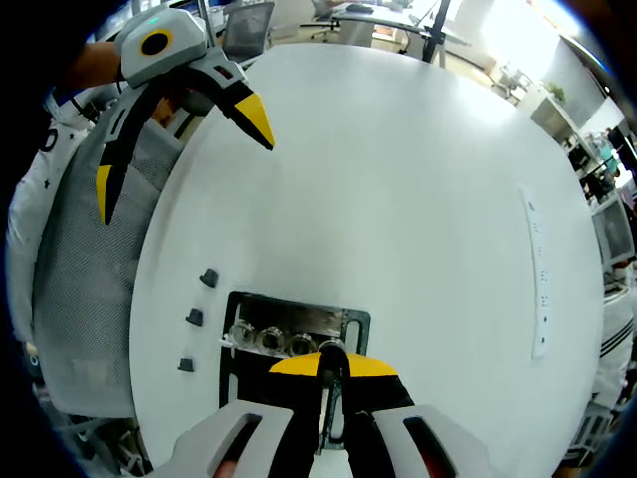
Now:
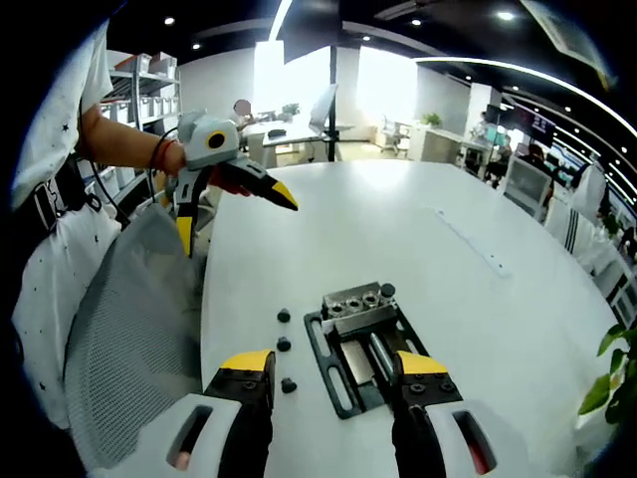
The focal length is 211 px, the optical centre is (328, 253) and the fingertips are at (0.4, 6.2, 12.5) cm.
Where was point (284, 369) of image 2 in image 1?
[190, 347]
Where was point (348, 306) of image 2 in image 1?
[260, 339]
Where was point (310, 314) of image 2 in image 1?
[238, 293]
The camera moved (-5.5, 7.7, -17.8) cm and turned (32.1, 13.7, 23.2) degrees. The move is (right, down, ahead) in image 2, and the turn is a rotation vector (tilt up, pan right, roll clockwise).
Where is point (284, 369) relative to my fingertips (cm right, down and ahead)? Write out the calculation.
Match in image 1: (190, 347)
Lens distortion: too large to triangulate
Depth ≈ 22.7 cm
Right of the camera ≈ -5.4 cm
Down from the camera ≈ 14.2 cm
Offset = (right, down, depth) - fingertips = (-5.4, 14.2, 22.7) - (0.4, 6.2, 12.5) = (-5.8, 8.0, 10.2) cm
Is that point where the fingertips would close? no
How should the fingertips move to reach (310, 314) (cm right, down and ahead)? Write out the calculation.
Match in image 1: (238, 293)
Lens distortion: small
Without the rotation = (238, 293) rotated by (-32.1, -13.7, -23.2) degrees = (183, 549)
Parallax in y = 549 - 314 = 235 px
Pixels from centre = 549 - 253 = 296 px
Depth = (focal length * move down - pixels from centre * move ahead) / parallax = (211 * 7.7 - 296 * (-17.8)) / 235 = (1624.7 - (-5268.8)) / 235 = 6893.5 / 235 = 29.3 cm
Right of the camera ≈ -2.7 cm
Down from the camera ≈ 8.7 cm
Offset = (right, down, depth) - fingertips = (-2.7, 8.7, 29.3) - (0.4, 6.2, 12.5) = (-3.1, 2.5, 16.8) cm
Is that point where the fingertips would close? no
